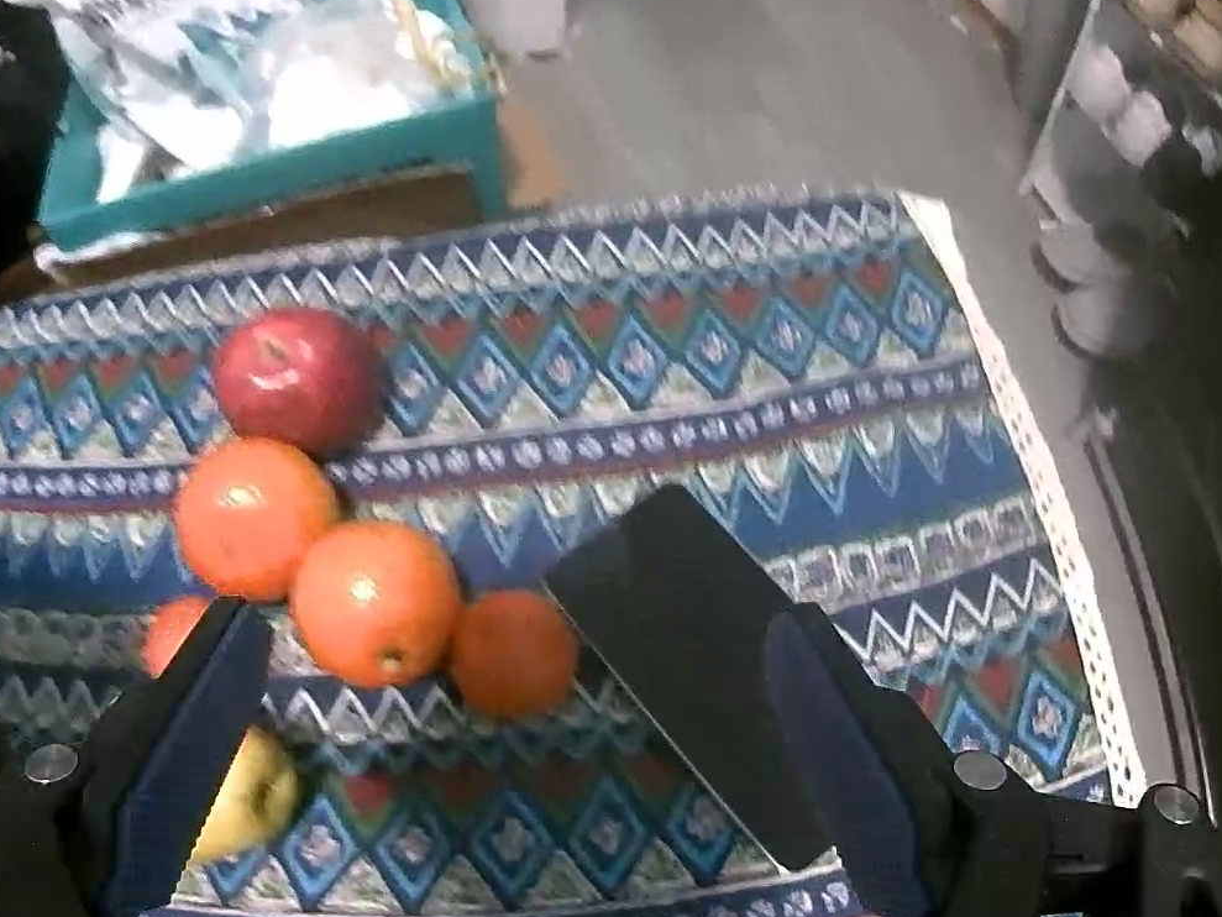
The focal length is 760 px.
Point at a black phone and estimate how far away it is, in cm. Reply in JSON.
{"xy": [665, 595], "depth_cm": 29.1}
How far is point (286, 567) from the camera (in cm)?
27.7
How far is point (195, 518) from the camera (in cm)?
27.4
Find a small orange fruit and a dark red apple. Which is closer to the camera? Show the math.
Small orange fruit: at (514, 655), depth ≈ 25.2 cm
Dark red apple: at (300, 377), depth ≈ 30.2 cm
Compare the depths: 25.2 < 30.2
Answer: small orange fruit
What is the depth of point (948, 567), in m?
0.274
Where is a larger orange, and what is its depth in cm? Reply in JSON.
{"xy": [252, 504], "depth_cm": 27.4}
